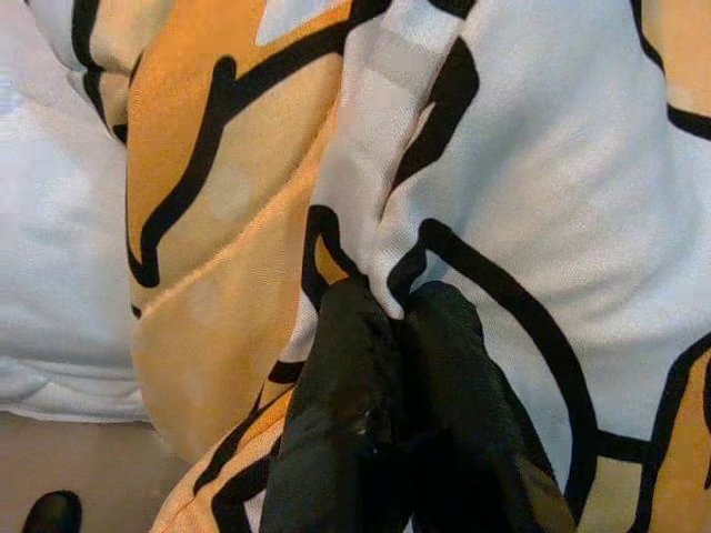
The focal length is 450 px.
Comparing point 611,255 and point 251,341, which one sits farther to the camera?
point 251,341

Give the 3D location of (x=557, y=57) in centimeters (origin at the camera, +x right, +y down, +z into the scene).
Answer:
(3.6, -3.6, 7.9)

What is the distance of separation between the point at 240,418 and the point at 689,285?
0.392ft

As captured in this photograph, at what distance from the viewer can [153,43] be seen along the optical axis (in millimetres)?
106

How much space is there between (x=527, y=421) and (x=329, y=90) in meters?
0.075

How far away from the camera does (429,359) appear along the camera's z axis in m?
0.074

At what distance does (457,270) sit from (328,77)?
5.0cm

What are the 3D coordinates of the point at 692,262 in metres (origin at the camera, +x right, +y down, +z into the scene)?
(0.073, 0.000, 0.097)

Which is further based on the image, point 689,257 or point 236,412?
point 236,412

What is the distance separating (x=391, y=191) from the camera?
0.089m

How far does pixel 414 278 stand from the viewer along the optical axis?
92 millimetres

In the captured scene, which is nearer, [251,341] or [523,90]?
[523,90]

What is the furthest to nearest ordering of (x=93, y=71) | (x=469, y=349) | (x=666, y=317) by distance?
1. (x=93, y=71)
2. (x=666, y=317)
3. (x=469, y=349)

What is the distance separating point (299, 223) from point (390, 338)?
3.9 centimetres

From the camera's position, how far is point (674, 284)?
0.096 meters

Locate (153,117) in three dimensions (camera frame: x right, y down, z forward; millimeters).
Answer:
(-49, -36, 110)

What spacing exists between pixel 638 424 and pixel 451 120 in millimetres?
82

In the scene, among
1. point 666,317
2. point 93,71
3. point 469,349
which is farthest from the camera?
point 93,71

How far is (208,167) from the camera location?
10.8 cm

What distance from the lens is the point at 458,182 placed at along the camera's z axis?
0.087 meters

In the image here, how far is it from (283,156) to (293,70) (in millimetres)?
18

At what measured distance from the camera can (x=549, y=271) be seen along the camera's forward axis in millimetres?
95

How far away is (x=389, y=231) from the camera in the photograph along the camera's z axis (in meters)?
0.088
